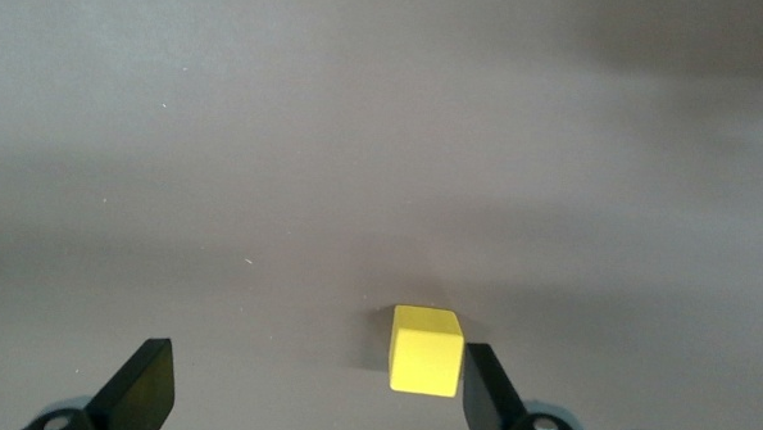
how far r the fingers from the block near (426, 349)
Give it in centimetres.
=> 22
